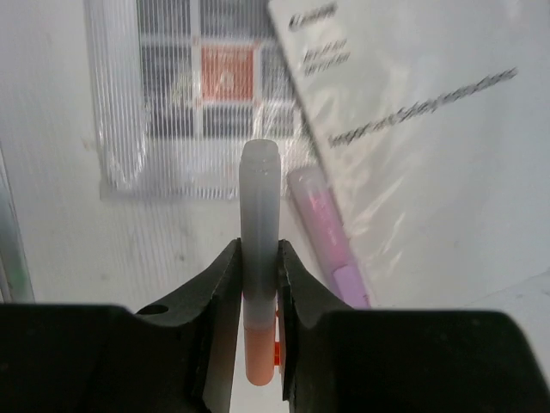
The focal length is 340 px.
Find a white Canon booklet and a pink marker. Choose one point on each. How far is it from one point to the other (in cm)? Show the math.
White Canon booklet: at (423, 94), depth ≈ 22.5 cm
Pink marker: at (312, 195), depth ≈ 24.1 cm
Gap across the image ≈ 10.0 cm
Depth gap = 24.1 − 22.5 = 1.6 cm
Straight-line distance = √(gap across the image² + depth gap²) = √(10.0² + 1.6²) = 10.1 cm
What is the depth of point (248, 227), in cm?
13.0
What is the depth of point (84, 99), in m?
0.216
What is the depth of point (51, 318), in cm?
3.3
